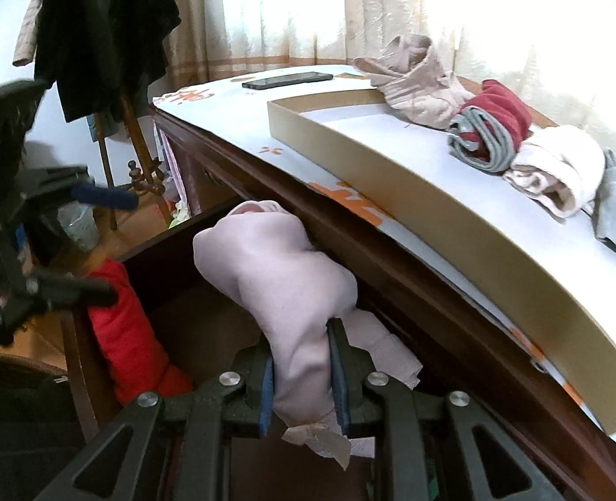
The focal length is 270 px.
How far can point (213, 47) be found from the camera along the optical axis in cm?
96.0

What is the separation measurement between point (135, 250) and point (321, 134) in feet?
0.593

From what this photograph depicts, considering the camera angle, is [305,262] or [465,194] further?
[465,194]

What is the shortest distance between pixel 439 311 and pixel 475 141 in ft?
0.425

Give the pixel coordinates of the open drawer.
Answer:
(191, 331)

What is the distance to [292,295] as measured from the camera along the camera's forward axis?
9.5 cm

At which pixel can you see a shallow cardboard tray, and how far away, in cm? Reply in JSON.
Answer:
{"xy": [367, 185], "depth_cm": 12.0}

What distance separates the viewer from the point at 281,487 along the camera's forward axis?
0.386 ft

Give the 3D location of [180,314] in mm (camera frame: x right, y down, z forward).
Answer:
(-113, 57, 219)

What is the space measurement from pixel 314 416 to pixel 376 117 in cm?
24.2

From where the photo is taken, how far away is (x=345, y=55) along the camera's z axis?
0.610m

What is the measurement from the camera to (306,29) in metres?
0.594

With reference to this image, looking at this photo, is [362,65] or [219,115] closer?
[362,65]

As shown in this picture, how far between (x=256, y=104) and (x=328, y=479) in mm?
346

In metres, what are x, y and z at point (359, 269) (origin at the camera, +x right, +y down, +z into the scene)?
(0.021, 0.008, 0.113)

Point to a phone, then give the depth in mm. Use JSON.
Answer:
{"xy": [286, 80], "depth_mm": 371}

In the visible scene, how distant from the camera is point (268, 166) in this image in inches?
5.81

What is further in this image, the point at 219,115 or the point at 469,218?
the point at 219,115

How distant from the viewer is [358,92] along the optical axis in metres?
0.217

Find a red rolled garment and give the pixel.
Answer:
(129, 328)

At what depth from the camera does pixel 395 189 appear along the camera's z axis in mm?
106
